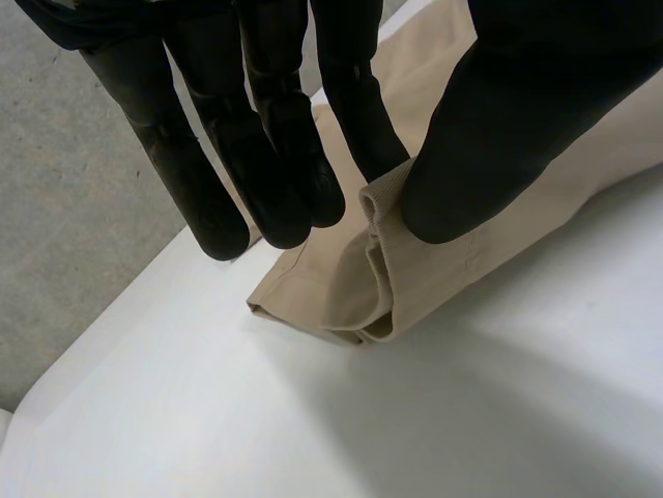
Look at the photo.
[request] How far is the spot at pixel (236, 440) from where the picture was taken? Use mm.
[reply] ~247 mm.
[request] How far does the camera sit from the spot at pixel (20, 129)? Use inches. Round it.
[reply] ~20 in.
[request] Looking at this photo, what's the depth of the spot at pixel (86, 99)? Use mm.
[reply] ~534 mm.
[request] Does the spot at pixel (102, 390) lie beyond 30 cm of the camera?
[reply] Yes.
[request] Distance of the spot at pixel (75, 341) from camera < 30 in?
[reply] Yes.
